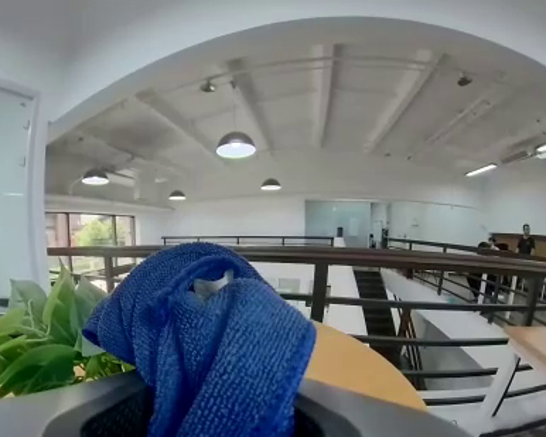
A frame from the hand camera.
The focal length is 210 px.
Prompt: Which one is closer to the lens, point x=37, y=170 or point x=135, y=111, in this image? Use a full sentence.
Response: For point x=37, y=170 versus point x=135, y=111, closer to the camera is point x=37, y=170.

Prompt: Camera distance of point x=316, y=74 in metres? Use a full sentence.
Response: From where the picture was taken, point x=316, y=74 is about 3.5 m away.

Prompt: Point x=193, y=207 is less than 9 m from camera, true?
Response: yep

